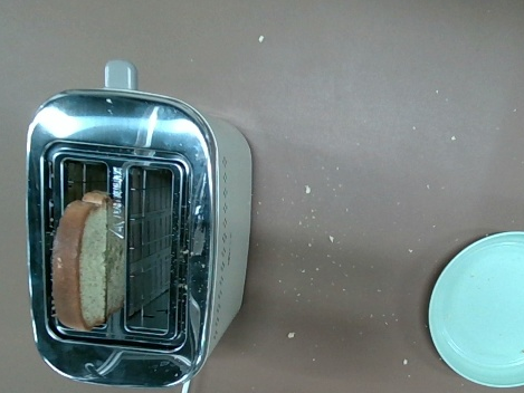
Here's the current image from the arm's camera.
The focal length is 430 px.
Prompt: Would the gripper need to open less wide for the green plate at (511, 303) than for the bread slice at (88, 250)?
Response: no

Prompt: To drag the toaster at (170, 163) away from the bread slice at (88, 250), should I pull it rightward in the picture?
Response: yes

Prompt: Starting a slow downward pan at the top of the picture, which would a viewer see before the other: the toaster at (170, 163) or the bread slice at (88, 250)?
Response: the toaster

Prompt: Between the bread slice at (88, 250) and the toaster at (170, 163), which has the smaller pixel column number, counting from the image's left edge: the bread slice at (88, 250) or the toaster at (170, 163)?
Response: the bread slice

